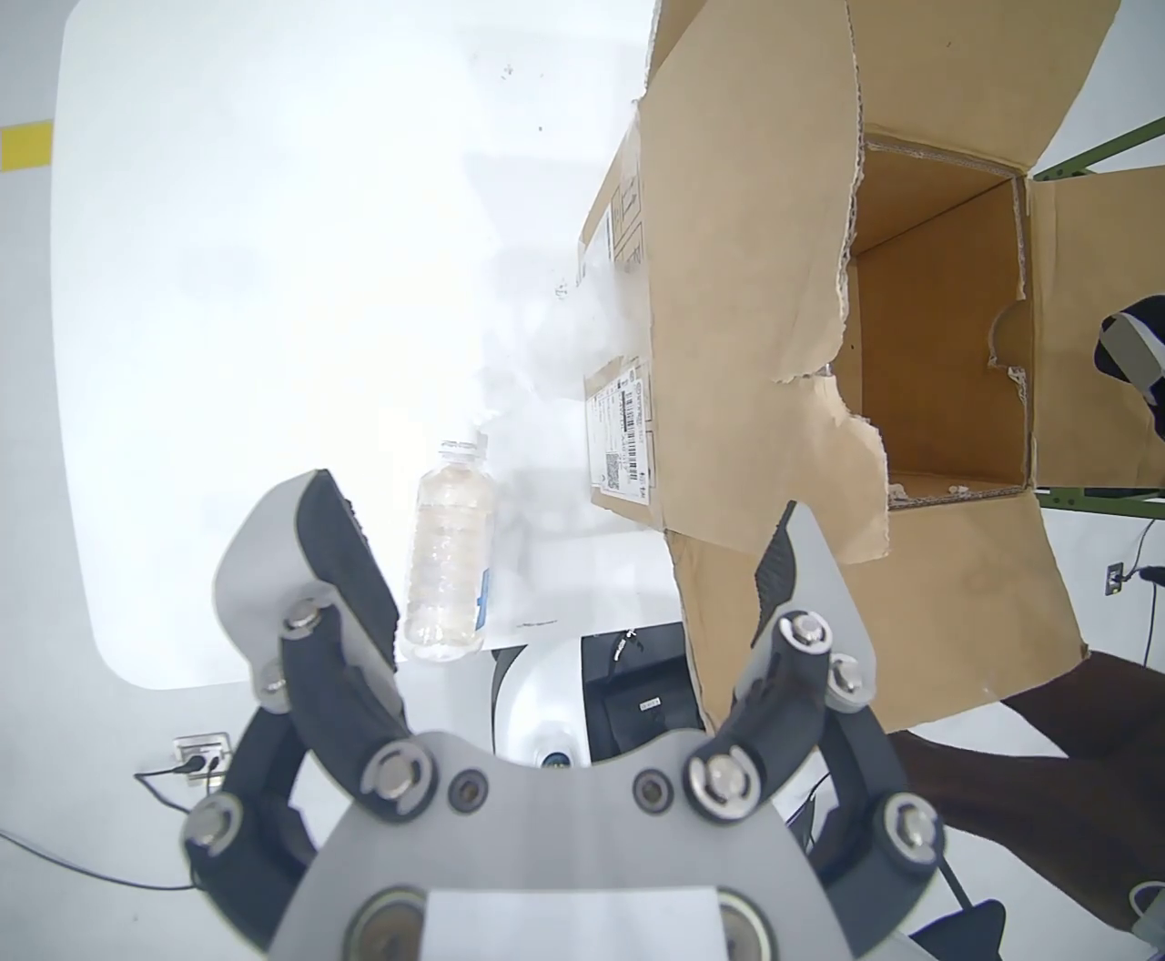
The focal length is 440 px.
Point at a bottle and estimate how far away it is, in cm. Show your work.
Position in the image: (446, 556)
Edge pixels: (440, 661), (462, 440)
Size in pixels = sqrt((462 - 440)^2 + (661 - 440)^2) = 222 px
Actual size ≈ 16.8 cm
Distance = focal length * actual size / size in pixels = 440 * 16.8 / 222 = 33.3 cm
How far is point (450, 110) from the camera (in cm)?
35.0
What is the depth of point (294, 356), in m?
0.343
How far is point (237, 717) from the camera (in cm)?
90.3
